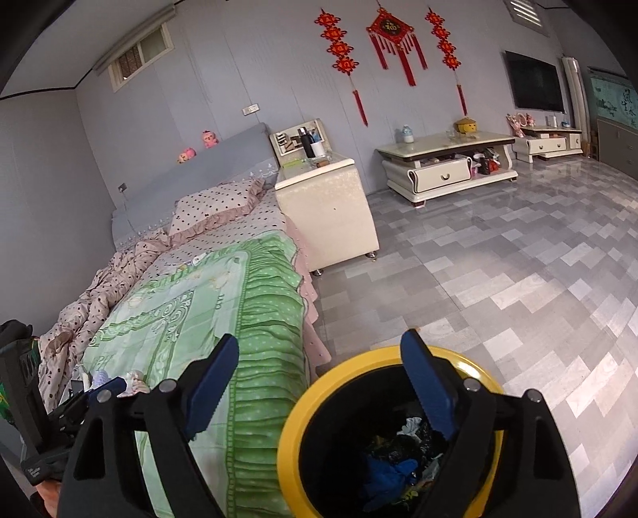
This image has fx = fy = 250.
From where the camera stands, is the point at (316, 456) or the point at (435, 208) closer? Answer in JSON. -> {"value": "point at (316, 456)"}
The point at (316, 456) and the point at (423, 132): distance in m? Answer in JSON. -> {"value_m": 2.72}
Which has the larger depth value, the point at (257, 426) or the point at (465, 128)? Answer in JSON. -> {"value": "point at (465, 128)"}
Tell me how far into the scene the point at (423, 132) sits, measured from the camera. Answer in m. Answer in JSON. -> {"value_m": 2.09}
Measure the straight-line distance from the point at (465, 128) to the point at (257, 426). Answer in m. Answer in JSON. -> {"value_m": 2.80}
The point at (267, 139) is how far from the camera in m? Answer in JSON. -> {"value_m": 1.84}
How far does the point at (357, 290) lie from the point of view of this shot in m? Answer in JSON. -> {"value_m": 1.27}
